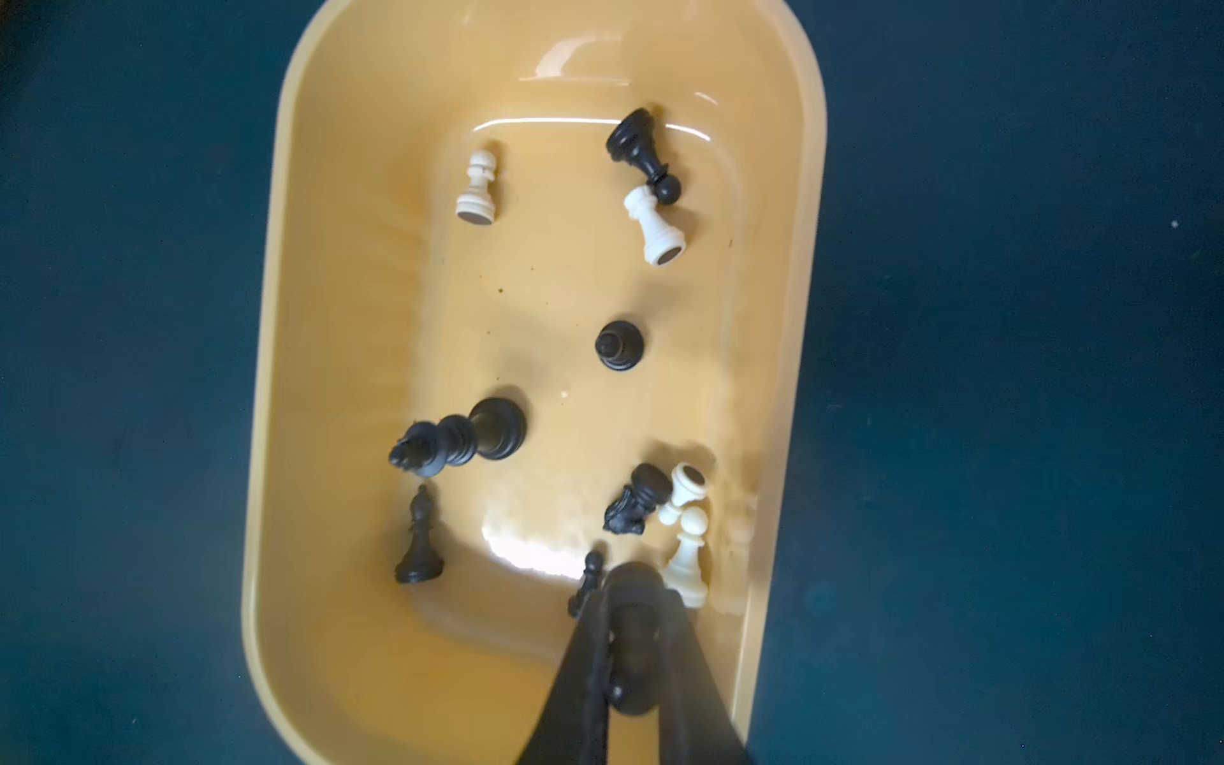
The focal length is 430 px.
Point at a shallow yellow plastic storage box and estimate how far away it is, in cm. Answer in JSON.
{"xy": [317, 330], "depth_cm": 15.2}
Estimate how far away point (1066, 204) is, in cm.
16.2
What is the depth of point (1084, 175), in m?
0.161
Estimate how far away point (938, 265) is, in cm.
16.9
